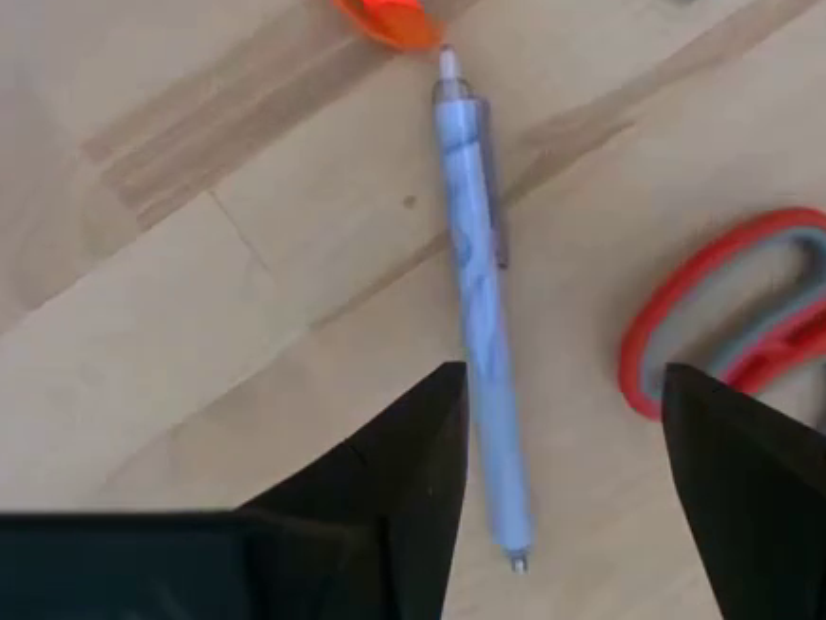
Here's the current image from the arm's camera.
(1) Should the TCP slide left or right to align with the scissors? Tell me briefly.
Solution: Right.
(2) How far does the TCP still need to travel forward to reach the level of the greyish pen? Use mm. Tell me briefly.
Solution: Roughly 54mm.
(3) What lateral offset separates the greyish pen from the gripper's fingertips? Use mm. Tell me briefly.
Solution: Roughly 17mm to the left.
(4) Estimate depth: the scissors. Use mm. Tell me briefly.
Solution: Maybe 166mm.
